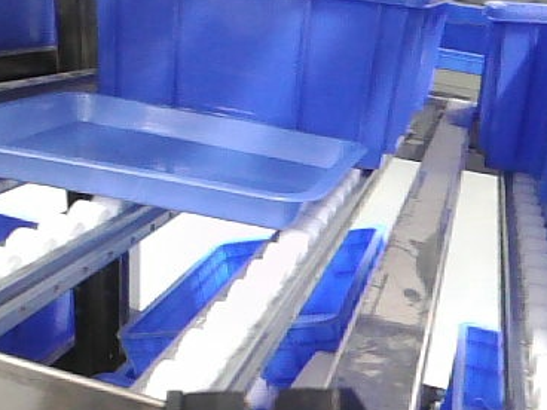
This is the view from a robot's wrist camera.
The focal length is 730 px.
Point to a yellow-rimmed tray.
No yellow-rimmed tray visible.
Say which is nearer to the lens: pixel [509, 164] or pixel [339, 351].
Pixel [339, 351].
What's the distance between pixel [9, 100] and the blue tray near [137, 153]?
145 mm.
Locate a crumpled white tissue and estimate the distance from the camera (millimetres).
Not in view.
